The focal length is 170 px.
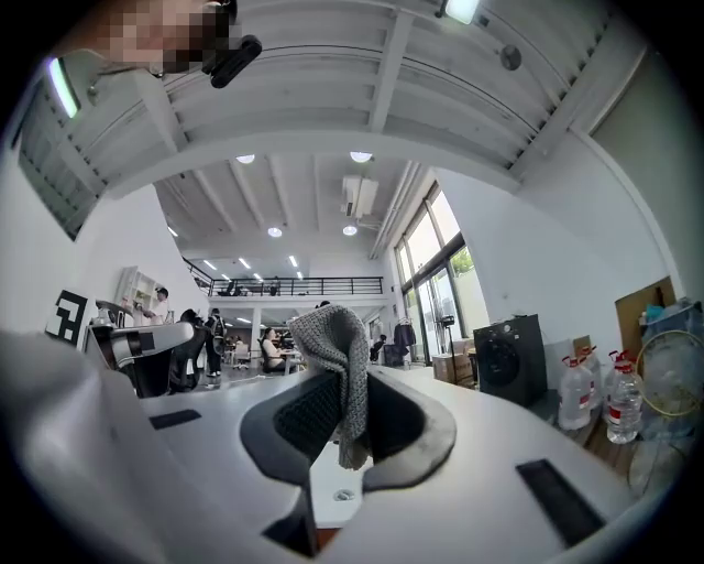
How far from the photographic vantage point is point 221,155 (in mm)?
1045

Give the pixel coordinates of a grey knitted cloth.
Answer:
(337, 354)

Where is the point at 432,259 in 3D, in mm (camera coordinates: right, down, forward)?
(2051, -624, 3930)

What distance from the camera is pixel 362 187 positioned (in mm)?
4622

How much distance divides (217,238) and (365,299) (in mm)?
8143

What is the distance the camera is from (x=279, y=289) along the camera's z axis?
22.465 ft

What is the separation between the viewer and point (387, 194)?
5.34 metres

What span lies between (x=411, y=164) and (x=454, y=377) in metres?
4.61

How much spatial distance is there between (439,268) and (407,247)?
6.192ft

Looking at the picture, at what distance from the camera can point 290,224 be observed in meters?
7.17

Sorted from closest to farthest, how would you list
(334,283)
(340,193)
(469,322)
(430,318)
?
1. (469,322)
2. (430,318)
3. (340,193)
4. (334,283)

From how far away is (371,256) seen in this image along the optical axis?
7528 mm

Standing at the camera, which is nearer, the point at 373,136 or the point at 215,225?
the point at 373,136

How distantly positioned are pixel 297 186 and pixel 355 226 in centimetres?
280.6

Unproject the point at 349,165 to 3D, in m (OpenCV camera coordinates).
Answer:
(-0.086, -3.825, 4.695)

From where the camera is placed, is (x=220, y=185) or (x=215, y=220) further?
(x=215, y=220)

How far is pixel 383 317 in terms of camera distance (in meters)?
7.18

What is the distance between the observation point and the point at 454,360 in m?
2.19
